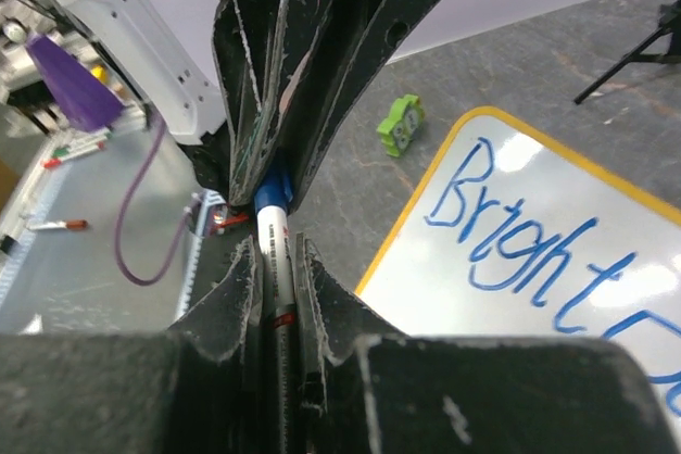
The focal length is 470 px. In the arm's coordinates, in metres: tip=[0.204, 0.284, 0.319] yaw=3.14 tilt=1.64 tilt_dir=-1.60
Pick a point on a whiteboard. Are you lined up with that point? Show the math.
Whiteboard: at (530, 250)
Where the gripper would land if lowered vertically: below the picture
Gap right in the picture ≈ 0.098 m
Gap up in the picture ≈ 0.072 m
Picture right, in the arm's axes = (cos(yaw), sin(yaw)) = (cos(3.14), sin(3.14)) = (-1.000, 0.002)
Picture up, in the arm's axes = (-sin(yaw), cos(yaw)) = (-0.002, -1.000)
Move = gap right × picture right + gap up × picture up = 0.098 × (-1.000, 0.002) + 0.072 × (-0.002, -1.000) = (-0.098, -0.072) m
Goal = tip + move = (0.204, 0.284) + (-0.098, -0.072) = (0.106, 0.212) m
Length of the move = √((-0.098)² + (-0.072)²) = 0.122 m
Lined up (within 0.02 m)? 0.122 ≥ 0.02, so no
